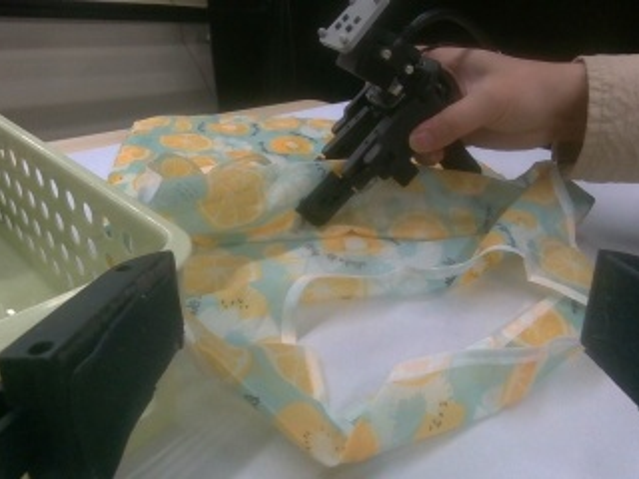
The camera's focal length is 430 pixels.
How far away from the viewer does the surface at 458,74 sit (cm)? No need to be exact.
Approximately 29 cm
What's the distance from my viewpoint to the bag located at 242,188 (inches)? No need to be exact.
Approximately 11 in
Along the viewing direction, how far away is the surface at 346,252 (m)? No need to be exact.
Approximately 0.28 m
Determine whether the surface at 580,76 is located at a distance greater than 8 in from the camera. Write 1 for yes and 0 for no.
1
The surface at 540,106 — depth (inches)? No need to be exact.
Approximately 11 in
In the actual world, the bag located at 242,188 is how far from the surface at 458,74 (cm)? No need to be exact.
Approximately 16 cm
